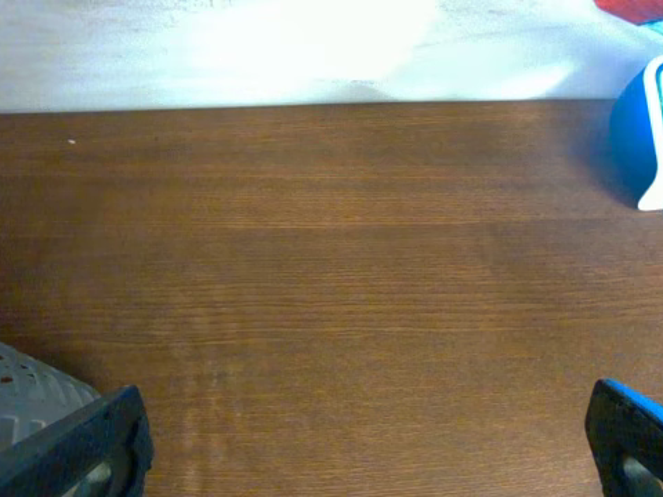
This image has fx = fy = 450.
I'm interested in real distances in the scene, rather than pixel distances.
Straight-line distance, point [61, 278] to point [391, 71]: 0.369 m.
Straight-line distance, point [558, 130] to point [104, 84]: 0.474 m.
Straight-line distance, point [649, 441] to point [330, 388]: 0.318 m.
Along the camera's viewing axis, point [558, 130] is 0.456 m out.
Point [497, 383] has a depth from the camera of 0.361 m.
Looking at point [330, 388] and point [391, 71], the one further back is point [391, 71].
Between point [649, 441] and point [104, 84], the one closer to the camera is point [649, 441].
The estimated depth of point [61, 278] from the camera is 0.430 m.
